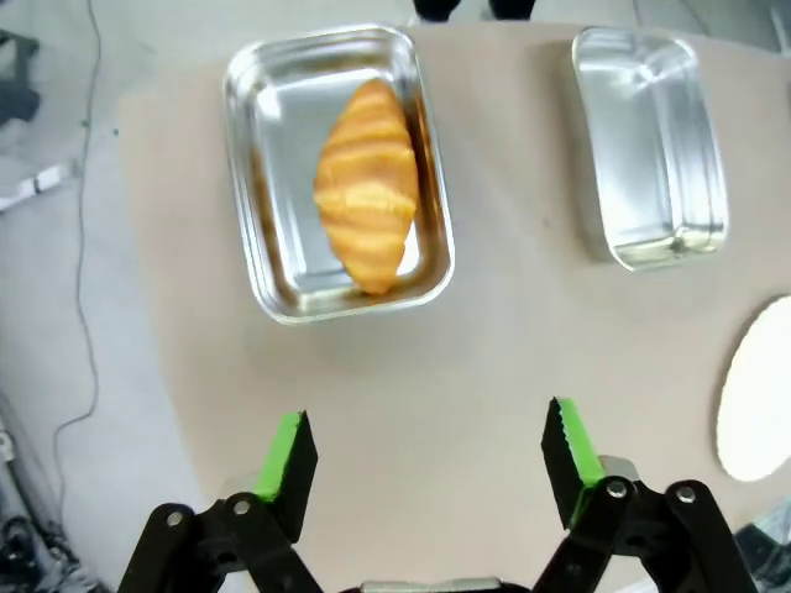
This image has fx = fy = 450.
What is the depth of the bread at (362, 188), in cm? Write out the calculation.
Actual size ~ 6.8 cm
Edge pixels: (314, 192), (418, 184)
Size in pixels = sqrt((418 - 314)**2 + (192 - 184)**2) = 104 px
Distance from the camera = focal length * actual size / size in pixels = 450 * 6.8 / 104 = 29.4 cm
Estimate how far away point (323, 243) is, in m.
0.32
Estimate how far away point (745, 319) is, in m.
0.37
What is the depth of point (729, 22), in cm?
114.6
